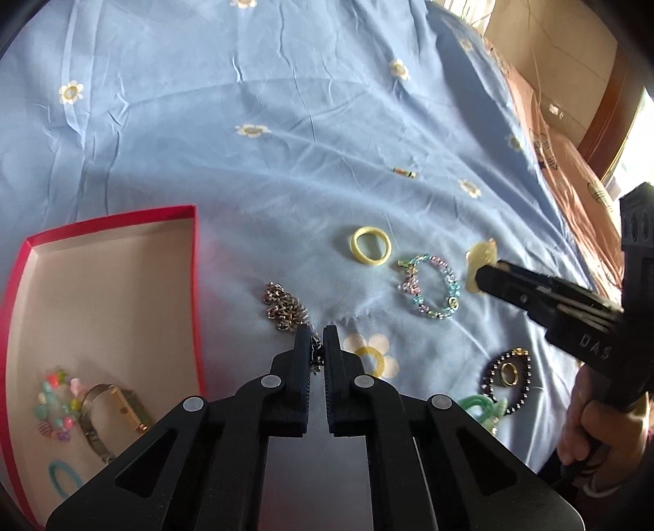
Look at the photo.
Question: the small clip located at 404,172 further than 0.6 m from cam
(1) Yes (2) No
Answer: (2) No

Question: Would you say the red box located at 110,217 lies more than 0.099 m from where the camera is?
(1) Yes (2) No
Answer: (1) Yes

Question: Please give distance of the spot at pixel 297,302 from the spot at pixel 474,160.
(1) 0.495 m (2) 0.239 m
Answer: (1) 0.495 m

Question: The spot at pixel 289,348 and the spot at pixel 177,273: distance?
(1) 0.178 m (2) 0.061 m (3) 0.104 m (4) 0.306 m
Answer: (3) 0.104 m

Question: Farther one, the spot at pixel 440,142 or the spot at pixel 207,234?
(1) the spot at pixel 440,142 (2) the spot at pixel 207,234
Answer: (1) the spot at pixel 440,142

Question: Between the spot at pixel 337,231 and the spot at pixel 289,348, which is further from where the shot was taken?
(1) the spot at pixel 337,231 (2) the spot at pixel 289,348
Answer: (1) the spot at pixel 337,231

Question: Which is more close to camera, the spot at pixel 177,273 or the spot at pixel 474,160?
(1) the spot at pixel 474,160 (2) the spot at pixel 177,273
Answer: (2) the spot at pixel 177,273

Question: Camera distance of the spot at pixel 297,302?
(1) 0.182 m (2) 0.339 m (3) 0.633 m (4) 0.097 m
Answer: (1) 0.182 m

